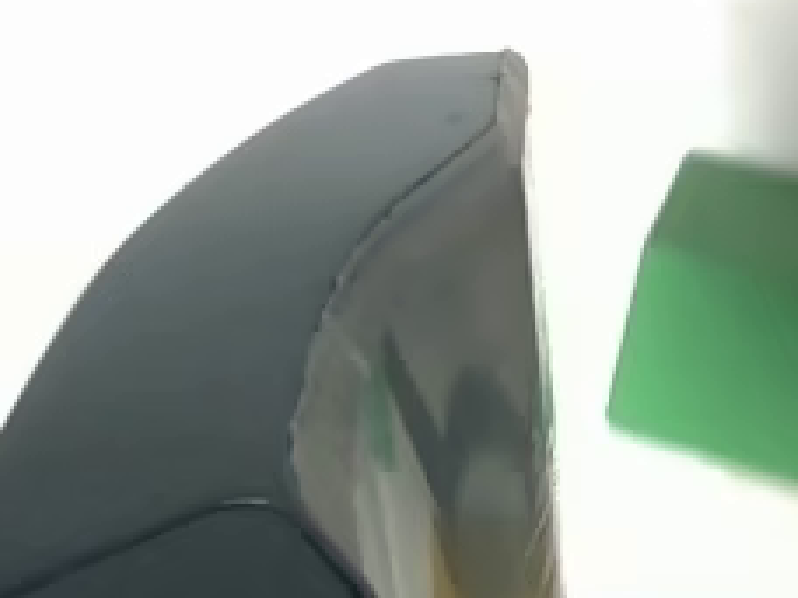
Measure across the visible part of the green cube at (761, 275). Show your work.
True size ≈ 5.4 cm
Edge pixels: (718, 459), (786, 174)
Apparent size = √((786 − 718)² + (459 − 174)²) = 293 px
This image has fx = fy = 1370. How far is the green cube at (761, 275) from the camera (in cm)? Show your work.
Depth = focal length × true size ÷ apparent size = 1370 × 5.4 ÷ 293 = 25.2 cm
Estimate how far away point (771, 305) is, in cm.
22.8
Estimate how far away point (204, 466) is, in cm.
7.7
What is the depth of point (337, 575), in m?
0.070
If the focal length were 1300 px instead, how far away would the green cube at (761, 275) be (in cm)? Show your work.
Depth = focal length × true size ÷ apparent size = 1300 × 5.4 ÷ 293 = 24.0 cm
